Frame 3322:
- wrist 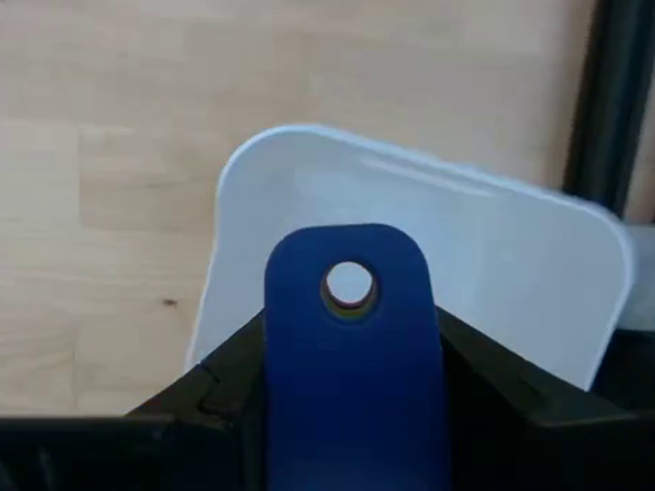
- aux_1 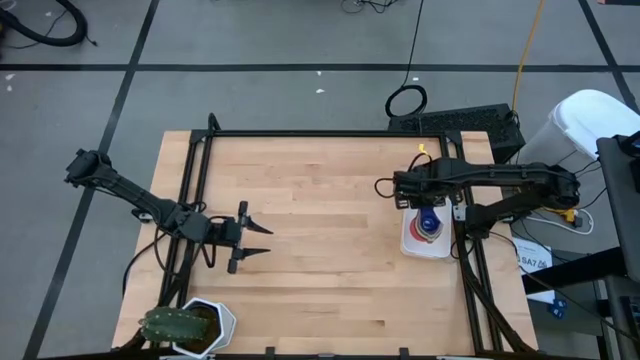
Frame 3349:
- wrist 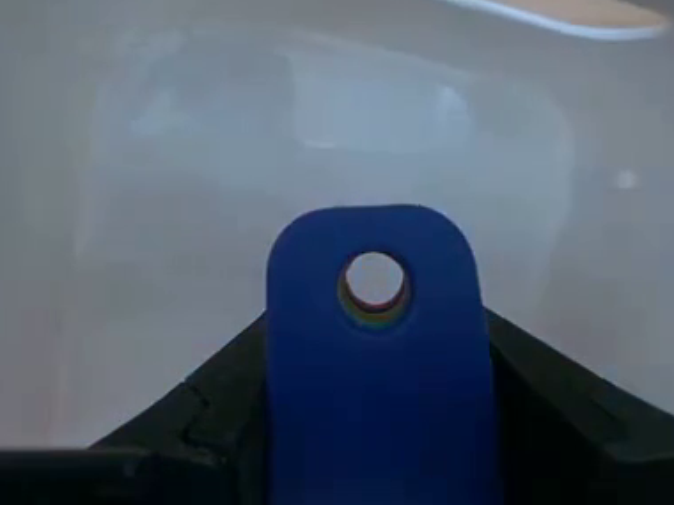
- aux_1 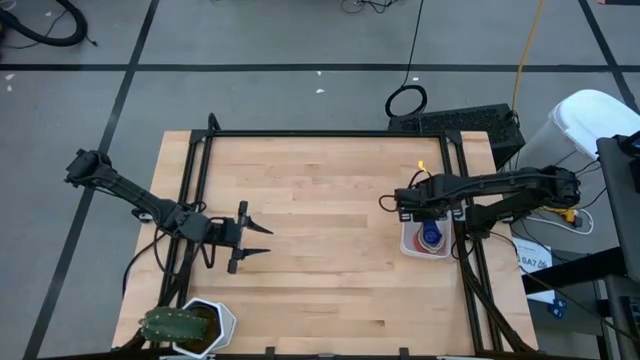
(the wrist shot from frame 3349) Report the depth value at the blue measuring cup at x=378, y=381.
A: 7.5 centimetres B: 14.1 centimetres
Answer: A: 7.5 centimetres
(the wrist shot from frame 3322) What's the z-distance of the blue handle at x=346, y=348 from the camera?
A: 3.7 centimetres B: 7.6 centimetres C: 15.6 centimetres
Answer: B: 7.6 centimetres
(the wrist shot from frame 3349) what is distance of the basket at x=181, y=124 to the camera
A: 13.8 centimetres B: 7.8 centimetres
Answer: A: 13.8 centimetres
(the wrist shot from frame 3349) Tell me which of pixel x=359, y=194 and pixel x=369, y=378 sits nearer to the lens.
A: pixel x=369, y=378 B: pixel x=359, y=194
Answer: A: pixel x=369, y=378
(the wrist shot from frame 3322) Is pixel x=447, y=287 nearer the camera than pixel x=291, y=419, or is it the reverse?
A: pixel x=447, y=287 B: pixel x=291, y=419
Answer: B: pixel x=291, y=419
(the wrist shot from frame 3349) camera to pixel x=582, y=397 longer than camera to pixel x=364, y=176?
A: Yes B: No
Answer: B: No
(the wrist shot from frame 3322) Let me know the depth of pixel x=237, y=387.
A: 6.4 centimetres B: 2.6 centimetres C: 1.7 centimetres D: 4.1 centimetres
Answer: A: 6.4 centimetres
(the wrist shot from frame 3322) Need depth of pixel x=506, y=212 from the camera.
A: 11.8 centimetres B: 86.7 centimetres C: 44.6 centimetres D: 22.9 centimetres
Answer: D: 22.9 centimetres
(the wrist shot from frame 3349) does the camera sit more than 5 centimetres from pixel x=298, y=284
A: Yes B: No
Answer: A: Yes
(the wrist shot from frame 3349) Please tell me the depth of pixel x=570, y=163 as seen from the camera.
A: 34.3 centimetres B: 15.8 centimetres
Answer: B: 15.8 centimetres
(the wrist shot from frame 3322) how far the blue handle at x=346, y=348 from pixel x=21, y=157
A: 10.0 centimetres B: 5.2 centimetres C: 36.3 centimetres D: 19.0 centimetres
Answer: D: 19.0 centimetres
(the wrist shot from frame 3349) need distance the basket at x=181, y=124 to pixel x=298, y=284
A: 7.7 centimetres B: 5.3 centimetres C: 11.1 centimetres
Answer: A: 7.7 centimetres
